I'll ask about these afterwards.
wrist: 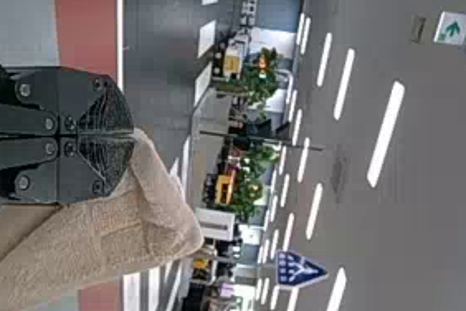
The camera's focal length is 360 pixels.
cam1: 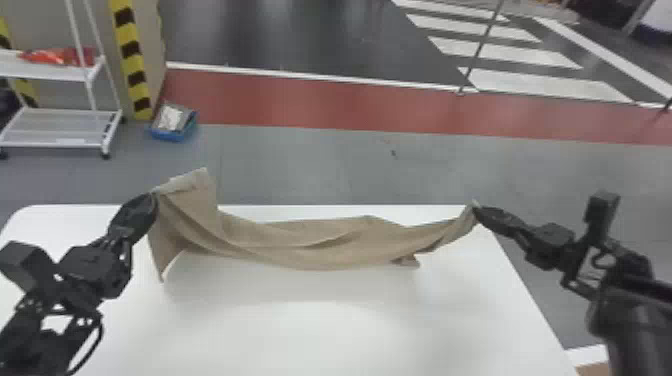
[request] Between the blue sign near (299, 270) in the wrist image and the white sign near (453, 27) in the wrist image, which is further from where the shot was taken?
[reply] the blue sign
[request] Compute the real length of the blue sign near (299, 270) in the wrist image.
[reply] 47 centimeters
